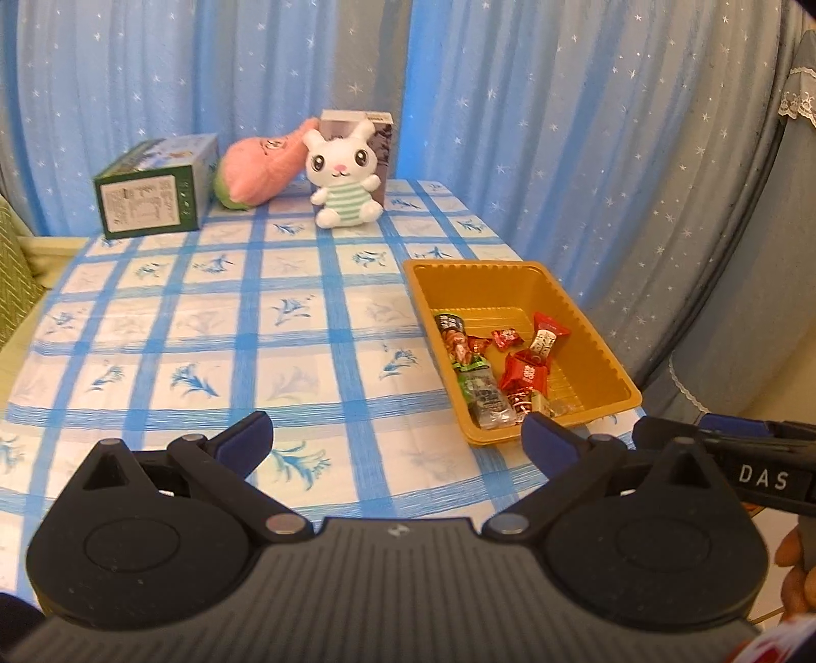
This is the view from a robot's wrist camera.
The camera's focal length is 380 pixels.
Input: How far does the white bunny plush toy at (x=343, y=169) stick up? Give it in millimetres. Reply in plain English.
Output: I'd say 148 millimetres.
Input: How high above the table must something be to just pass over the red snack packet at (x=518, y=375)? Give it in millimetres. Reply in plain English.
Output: It reaches 35 millimetres.
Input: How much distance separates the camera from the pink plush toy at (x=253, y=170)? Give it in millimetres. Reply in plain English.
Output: It's roughly 633 millimetres from the lens.
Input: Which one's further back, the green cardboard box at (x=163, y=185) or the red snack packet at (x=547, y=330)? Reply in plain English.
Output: The green cardboard box, it's more distant.
